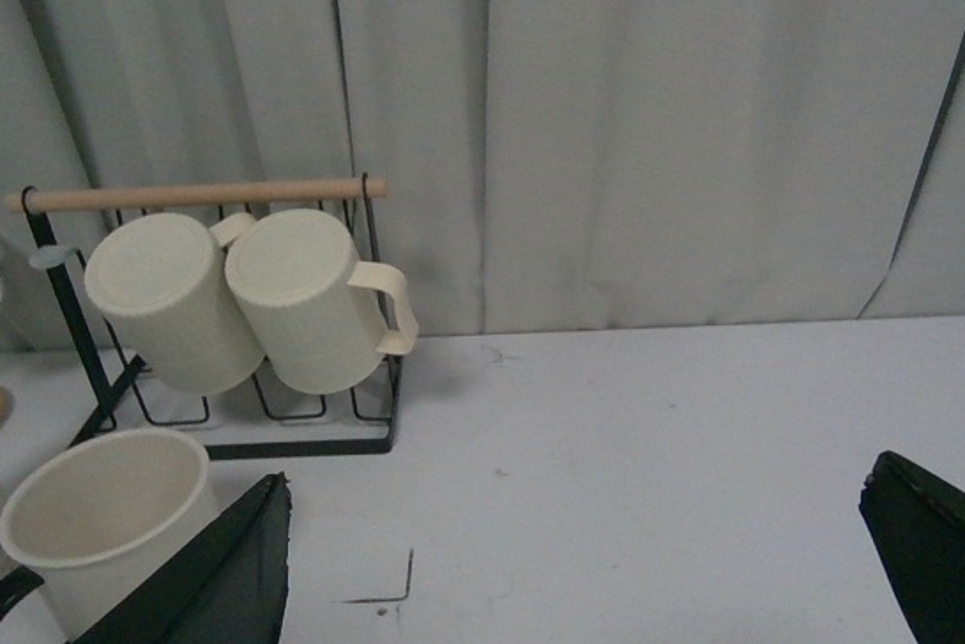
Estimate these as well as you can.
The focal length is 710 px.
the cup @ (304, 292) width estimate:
82 millimetres
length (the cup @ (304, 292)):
117 millimetres
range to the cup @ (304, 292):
389 millimetres
